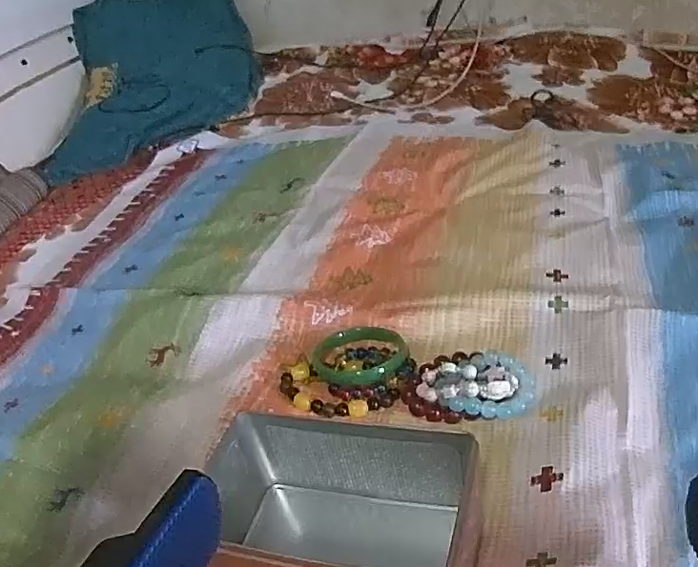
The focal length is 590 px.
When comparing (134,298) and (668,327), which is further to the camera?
(134,298)

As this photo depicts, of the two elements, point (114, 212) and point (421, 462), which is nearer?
point (421, 462)

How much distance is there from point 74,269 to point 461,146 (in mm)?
526

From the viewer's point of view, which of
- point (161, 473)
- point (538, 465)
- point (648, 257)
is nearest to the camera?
point (538, 465)

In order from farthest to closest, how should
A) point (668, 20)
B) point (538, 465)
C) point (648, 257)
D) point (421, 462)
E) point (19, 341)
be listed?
1. point (668, 20)
2. point (19, 341)
3. point (648, 257)
4. point (538, 465)
5. point (421, 462)

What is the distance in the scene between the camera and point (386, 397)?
1.360 feet

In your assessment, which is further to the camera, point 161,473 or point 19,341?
point 19,341

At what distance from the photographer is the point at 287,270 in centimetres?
57.8

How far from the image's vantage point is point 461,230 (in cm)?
58.7

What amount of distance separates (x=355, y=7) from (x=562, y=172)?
2.292ft

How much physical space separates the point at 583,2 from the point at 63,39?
110.9cm

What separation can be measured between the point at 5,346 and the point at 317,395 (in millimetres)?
379

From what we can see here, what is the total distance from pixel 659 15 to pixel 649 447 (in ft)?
3.048

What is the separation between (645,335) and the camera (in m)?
0.401

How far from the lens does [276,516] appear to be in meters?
0.339

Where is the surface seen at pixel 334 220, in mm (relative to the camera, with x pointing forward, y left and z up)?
(642, 17, 69)

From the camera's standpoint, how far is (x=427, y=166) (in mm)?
719

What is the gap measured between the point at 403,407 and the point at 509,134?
498 millimetres

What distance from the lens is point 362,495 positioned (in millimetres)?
339

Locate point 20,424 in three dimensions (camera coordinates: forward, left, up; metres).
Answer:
(0.447, 0.295, -0.115)

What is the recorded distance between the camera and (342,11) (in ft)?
3.764

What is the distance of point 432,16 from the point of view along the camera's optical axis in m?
1.087

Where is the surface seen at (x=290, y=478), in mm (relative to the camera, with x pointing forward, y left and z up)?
(354, 40, -121)
